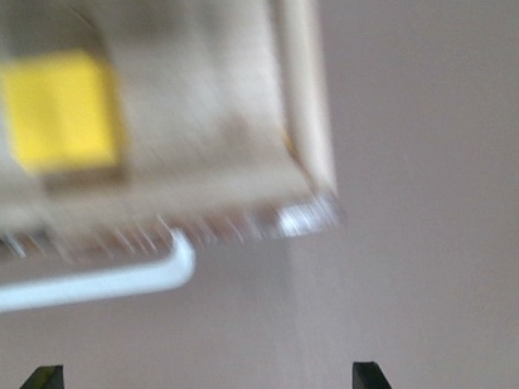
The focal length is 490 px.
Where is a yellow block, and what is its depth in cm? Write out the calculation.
Position in the image: (59, 103)
Endpoints: (5, 122), (119, 104)
Apparent size = sqrt((119 - 5)^2 + (122 - 104)^2) = 115 px
Physical size ≈ 5.7 cm
Distance = focal length * physical size / apparent size = 490 * 5.7 / 115 = 24.3 cm
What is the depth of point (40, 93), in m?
0.237
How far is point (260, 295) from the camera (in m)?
0.433
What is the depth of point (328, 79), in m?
0.410
